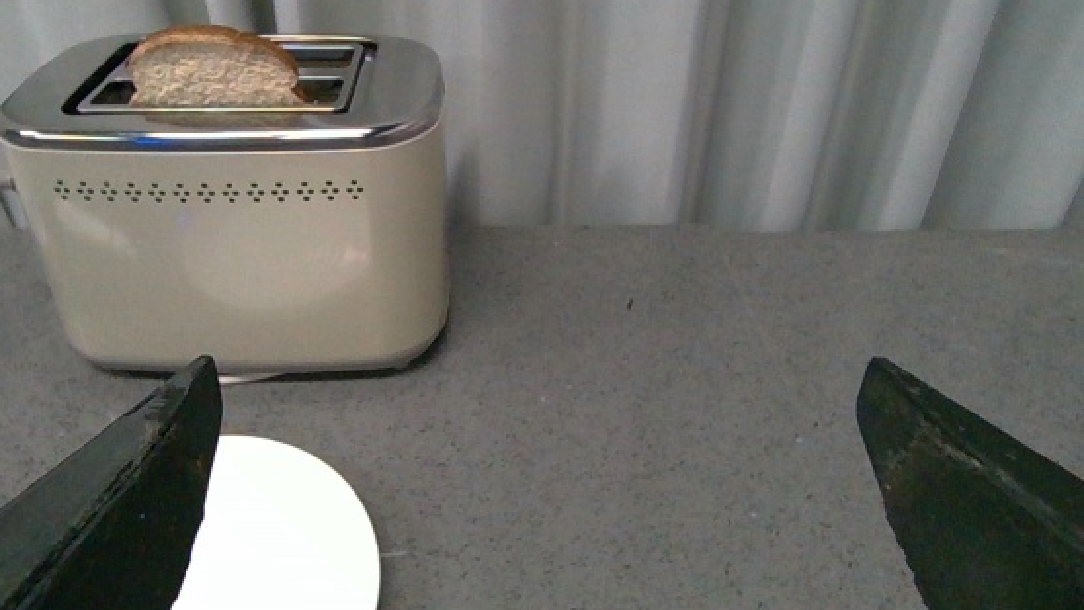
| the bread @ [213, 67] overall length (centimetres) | 9 |
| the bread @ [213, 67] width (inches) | 2 |
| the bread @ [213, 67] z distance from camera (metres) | 0.42 |
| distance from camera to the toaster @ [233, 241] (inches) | 17 |
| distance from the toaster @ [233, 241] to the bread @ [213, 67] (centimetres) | 10 |
